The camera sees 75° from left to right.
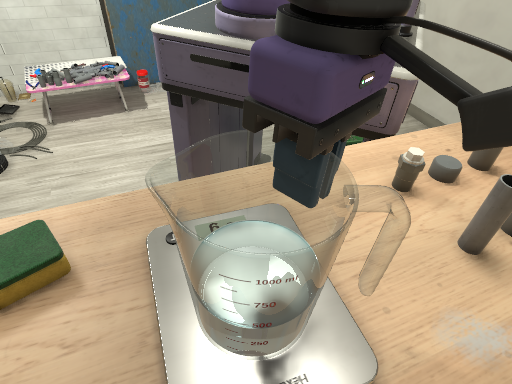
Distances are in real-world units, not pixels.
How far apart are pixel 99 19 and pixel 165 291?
267.2 cm

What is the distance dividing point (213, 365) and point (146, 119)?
2247 mm

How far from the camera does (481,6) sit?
6.280 ft

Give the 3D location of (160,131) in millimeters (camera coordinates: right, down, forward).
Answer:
(-627, -397, 2191)

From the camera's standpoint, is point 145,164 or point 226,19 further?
point 145,164

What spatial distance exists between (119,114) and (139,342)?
230.7cm

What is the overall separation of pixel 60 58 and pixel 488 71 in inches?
112.22

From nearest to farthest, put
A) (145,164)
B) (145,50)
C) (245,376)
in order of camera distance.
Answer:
(245,376), (145,164), (145,50)

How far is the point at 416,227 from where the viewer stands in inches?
16.69

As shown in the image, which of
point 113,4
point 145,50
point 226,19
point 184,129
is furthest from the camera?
point 145,50

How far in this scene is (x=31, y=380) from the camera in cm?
27.0

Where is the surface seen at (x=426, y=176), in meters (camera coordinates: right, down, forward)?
(0.259, -0.024, 0.508)

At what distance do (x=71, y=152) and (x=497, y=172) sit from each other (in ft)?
6.78

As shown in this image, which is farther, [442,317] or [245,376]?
[442,317]

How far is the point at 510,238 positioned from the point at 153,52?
2692 mm

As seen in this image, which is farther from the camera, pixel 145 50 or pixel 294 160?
pixel 145 50

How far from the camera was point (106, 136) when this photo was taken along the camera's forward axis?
2114 mm

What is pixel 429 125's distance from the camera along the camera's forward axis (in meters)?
2.40

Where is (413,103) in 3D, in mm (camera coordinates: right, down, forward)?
(1181, -663, 2503)

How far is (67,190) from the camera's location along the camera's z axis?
1714 millimetres

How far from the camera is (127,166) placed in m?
1.89

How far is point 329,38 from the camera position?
166 millimetres

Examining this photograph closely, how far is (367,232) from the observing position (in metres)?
0.41
